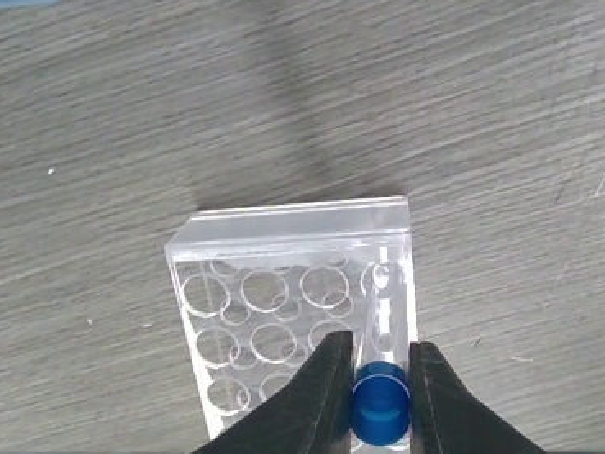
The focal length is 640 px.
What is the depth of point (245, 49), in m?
0.204
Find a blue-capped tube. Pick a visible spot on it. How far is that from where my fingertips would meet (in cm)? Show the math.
Where the fingertips would meet: pixel (378, 357), depth ≈ 14.9 cm
Blue-capped tube: pixel (382, 404), depth ≈ 13.4 cm
Forward = object depth - fingertip depth = 13.4 - 14.9 = -1.5 cm
Right of the fingertips ≈ 0.1 cm
Down from the fingertips ≈ 0.8 cm
Distance = √(forward² + right² + down²) = √((-1.5)² + 0.1² + 0.8²) = 1.7 cm
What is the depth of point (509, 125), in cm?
21.3
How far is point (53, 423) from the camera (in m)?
0.261
